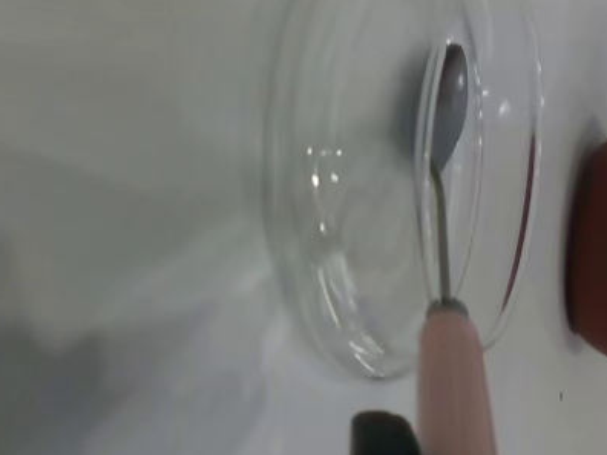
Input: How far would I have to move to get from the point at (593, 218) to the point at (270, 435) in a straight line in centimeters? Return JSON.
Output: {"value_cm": 21.6}
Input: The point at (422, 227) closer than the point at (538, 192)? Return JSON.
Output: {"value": true}
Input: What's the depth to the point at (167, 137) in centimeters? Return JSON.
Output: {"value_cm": 13.9}
